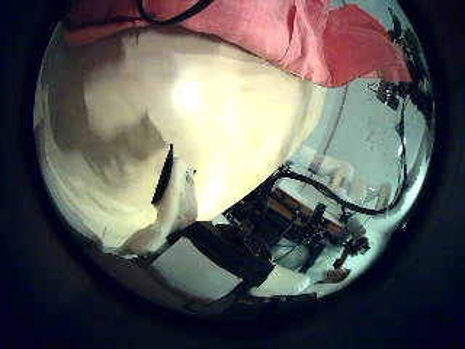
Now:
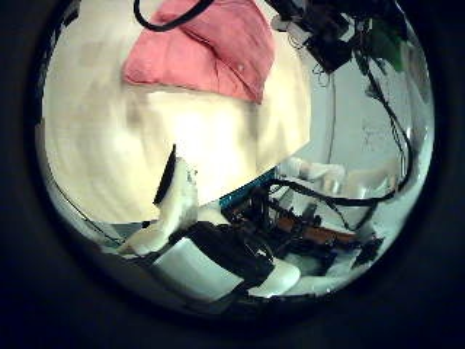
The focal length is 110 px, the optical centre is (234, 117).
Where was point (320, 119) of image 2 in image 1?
[328, 103]
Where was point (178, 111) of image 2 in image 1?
[149, 97]
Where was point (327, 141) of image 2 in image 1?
[330, 127]
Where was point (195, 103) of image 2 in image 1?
[196, 74]
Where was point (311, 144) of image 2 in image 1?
[314, 127]
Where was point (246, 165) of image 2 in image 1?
[265, 165]
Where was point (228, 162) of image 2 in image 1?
[247, 169]
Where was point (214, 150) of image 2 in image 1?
[230, 161]
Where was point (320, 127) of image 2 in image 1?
[326, 111]
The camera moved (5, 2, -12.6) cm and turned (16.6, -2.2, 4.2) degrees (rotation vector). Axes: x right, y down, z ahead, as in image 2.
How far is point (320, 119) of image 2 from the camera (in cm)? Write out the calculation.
Same point in image 1: (328, 103)
Lens distortion: too large to triangulate
Estimated depth ≈ 97.1 cm
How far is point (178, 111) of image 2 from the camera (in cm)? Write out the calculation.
Same point in image 1: (149, 97)
Lens distortion: too large to triangulate
Estimated depth ≈ 18.9 cm
